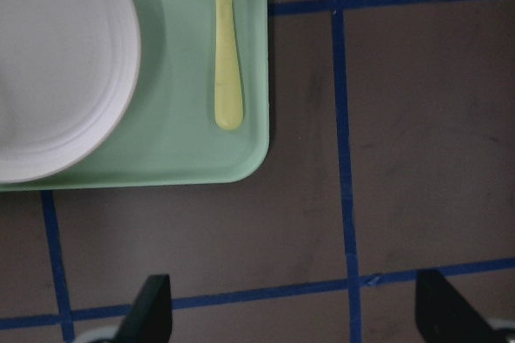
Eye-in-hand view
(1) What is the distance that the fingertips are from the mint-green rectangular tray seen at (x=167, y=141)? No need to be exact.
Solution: Around 0.19 metres
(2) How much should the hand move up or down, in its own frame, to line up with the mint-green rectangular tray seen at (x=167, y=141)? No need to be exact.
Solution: Up: 0.04 metres
